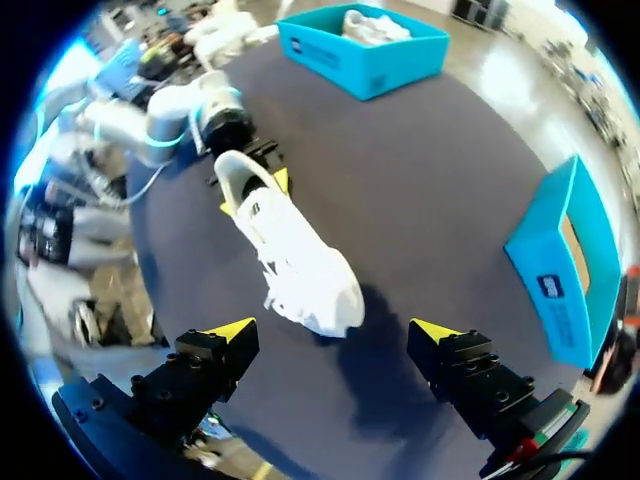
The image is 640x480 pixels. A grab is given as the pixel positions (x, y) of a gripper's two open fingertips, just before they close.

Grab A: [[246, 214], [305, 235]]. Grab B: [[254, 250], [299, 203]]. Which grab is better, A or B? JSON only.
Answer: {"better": "B", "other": "slips"}

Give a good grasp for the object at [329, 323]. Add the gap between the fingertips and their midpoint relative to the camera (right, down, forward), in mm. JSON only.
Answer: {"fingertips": [[254, 251], [298, 202]], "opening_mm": 83, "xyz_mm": [-72, -24, 253]}

